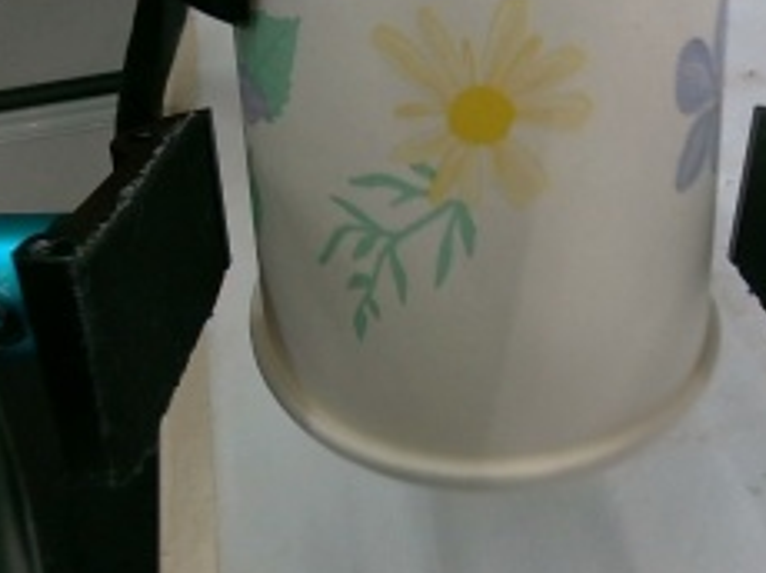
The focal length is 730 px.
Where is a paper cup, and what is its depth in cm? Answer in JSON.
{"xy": [477, 44], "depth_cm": 6.9}
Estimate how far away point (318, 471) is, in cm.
17.5
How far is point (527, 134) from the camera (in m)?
0.072
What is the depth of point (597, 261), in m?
0.076
